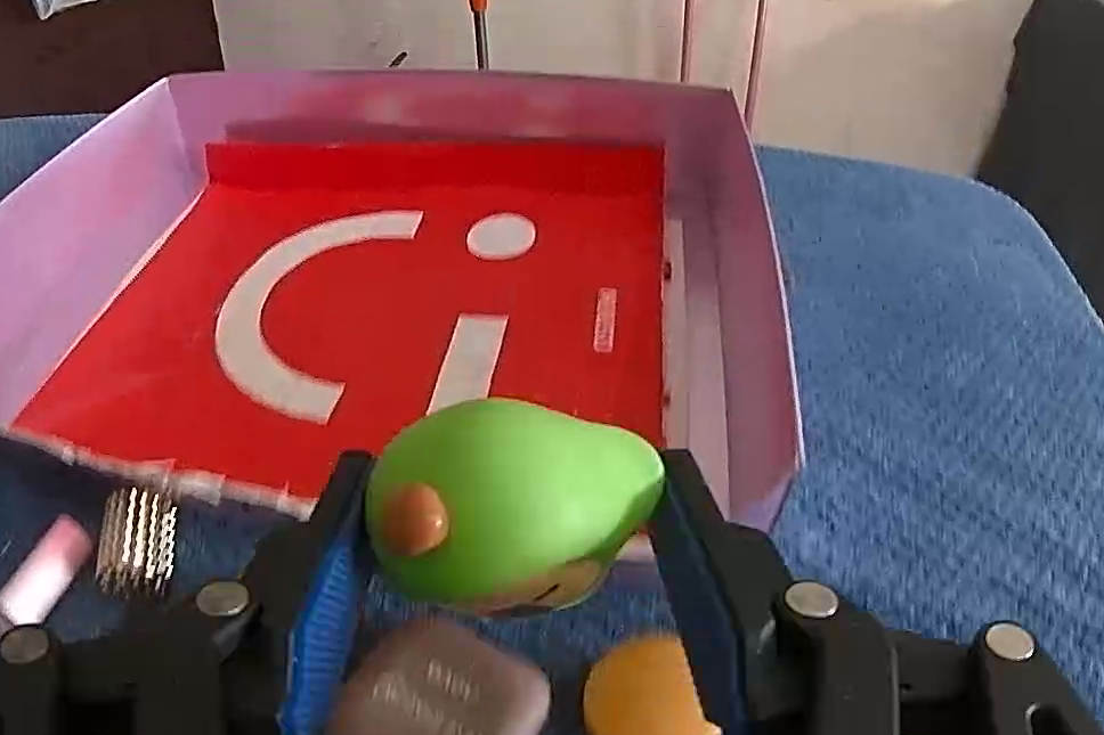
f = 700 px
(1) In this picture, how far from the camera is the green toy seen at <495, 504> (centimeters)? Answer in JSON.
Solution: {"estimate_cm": 9.1}
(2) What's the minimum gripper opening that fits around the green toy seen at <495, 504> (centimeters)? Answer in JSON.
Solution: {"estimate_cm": 3.8}
